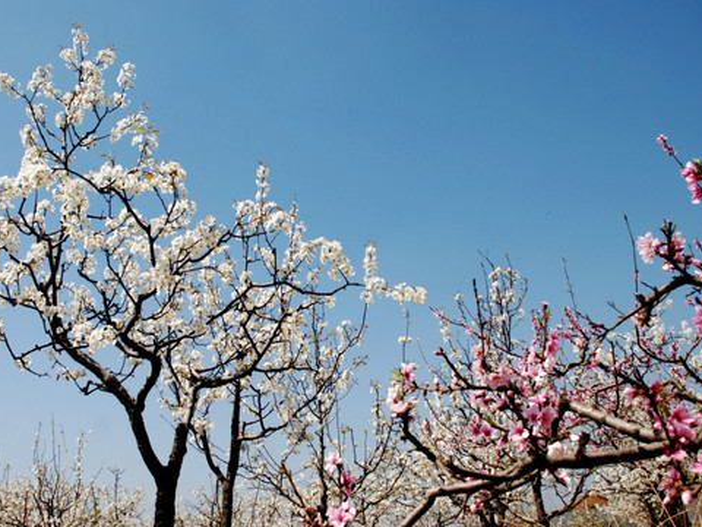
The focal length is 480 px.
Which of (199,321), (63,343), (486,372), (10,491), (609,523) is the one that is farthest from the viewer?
(10,491)

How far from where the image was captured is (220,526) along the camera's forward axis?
26.1ft

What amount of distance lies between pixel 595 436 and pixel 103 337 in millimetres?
8189

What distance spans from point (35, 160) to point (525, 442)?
21.6 ft

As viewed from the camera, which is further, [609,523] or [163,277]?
[163,277]

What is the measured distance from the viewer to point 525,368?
2.84 metres

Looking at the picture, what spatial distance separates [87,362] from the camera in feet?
21.2

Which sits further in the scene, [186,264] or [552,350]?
[186,264]

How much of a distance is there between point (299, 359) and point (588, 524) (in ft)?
19.5

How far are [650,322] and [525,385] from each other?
29.7 inches

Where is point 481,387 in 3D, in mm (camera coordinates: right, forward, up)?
(597, 2259, -569)

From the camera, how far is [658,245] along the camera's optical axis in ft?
8.47

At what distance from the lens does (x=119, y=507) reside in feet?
53.7

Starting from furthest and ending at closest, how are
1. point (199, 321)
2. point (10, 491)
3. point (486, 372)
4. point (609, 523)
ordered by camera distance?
point (10, 491), point (199, 321), point (609, 523), point (486, 372)

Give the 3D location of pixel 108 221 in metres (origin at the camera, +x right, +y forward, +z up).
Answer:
(-3.56, 6.84, 0.61)

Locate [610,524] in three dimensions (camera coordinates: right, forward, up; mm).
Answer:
(2493, 4822, -2523)

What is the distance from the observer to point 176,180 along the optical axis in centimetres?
657

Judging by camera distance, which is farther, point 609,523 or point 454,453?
point 454,453

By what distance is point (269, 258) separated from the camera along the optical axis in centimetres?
819

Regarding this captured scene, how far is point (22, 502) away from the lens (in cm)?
1445

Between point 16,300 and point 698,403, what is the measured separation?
7111 millimetres

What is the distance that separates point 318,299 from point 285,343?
6.05 feet

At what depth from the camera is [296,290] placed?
7.76 metres
